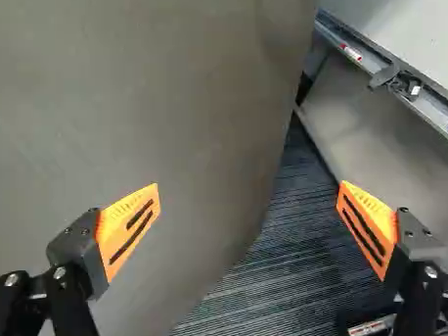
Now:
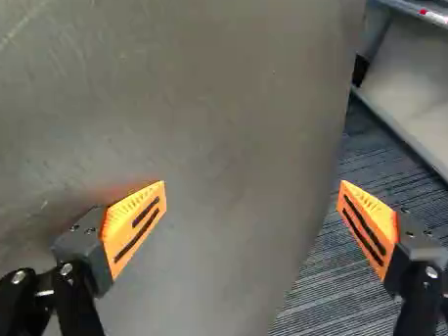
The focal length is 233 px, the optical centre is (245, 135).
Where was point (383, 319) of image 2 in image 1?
[266, 317]
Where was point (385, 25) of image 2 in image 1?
[327, 53]
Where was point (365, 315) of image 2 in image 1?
[250, 312]
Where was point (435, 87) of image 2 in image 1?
[352, 115]
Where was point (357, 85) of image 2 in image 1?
[298, 104]
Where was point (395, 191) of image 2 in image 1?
[306, 202]
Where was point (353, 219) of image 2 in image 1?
on the gripper
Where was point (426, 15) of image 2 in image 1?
[345, 49]
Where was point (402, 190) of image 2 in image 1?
[312, 202]
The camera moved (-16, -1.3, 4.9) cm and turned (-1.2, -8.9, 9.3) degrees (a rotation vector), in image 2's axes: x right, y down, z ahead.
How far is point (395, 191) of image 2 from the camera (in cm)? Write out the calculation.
Match in image 1: (306, 202)
Lens distortion: small
Without the rotation = (306, 202) rotated by (1.2, 8.9, -9.3) degrees = (356, 186)
Shift in x = 356 − 395 = -39 px
Pixels from centre = 356 − 245 = 111 px
Depth = (focal length × move right − pixels from centre × move ahead) / shift = (233 × (-16) − 111 × 4.9) / (-39) = (-3728 − 543.9) / (-39) = -4271.9 / (-39) = 109.5 cm
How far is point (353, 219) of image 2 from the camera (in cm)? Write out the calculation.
Match in image 1: it moves with the camera, so can't triangulate
Estimated depth ≈ 15.8 cm
